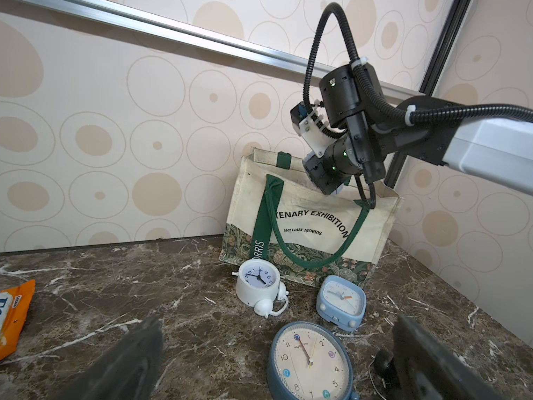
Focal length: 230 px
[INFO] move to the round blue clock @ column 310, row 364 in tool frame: right by 4.8 centimetres; down by 27.3 centimetres; forward by 14.1 centimetres
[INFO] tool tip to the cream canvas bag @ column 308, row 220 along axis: 33.2 centimetres
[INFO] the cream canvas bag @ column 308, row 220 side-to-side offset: right by 6.2 centimetres
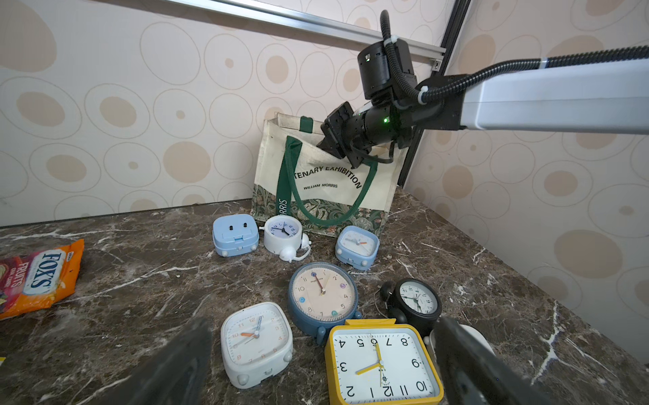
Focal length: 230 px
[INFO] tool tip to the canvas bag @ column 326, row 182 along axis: 40.5 centimetres
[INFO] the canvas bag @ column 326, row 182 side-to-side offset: right by 1.1 centimetres
